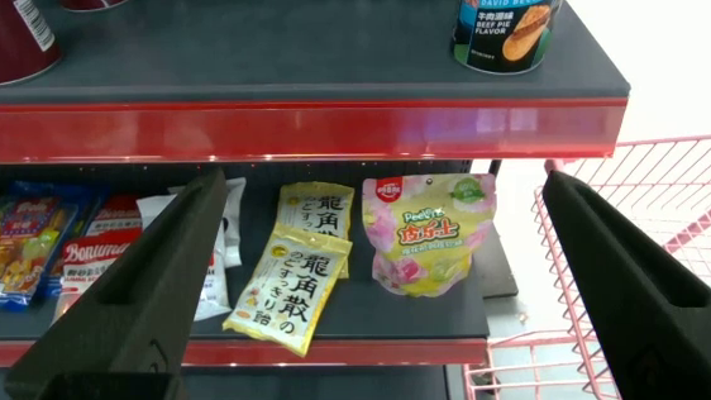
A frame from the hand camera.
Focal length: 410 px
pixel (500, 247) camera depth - 134.5 centimeters
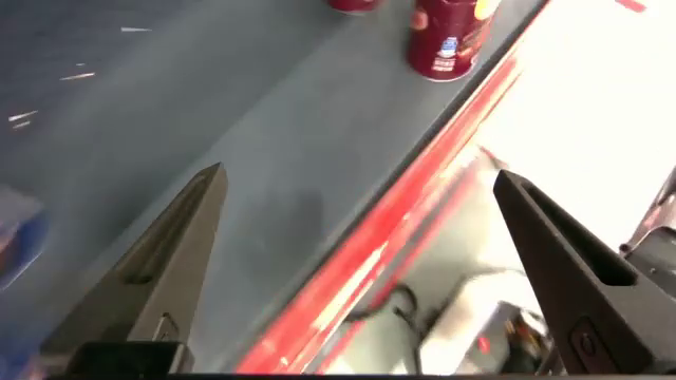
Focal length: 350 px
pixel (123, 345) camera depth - 6.3 centimeters
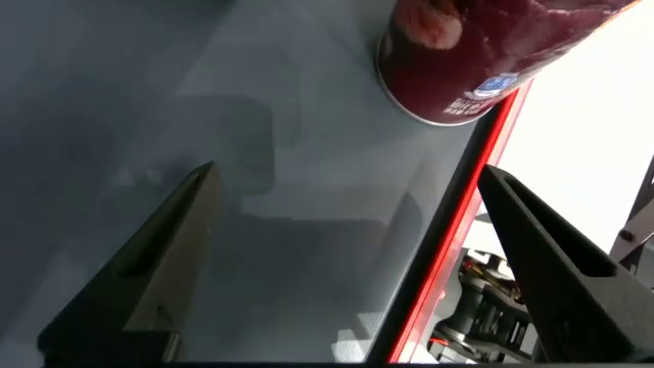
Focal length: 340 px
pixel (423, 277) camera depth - 15.7 centimeters
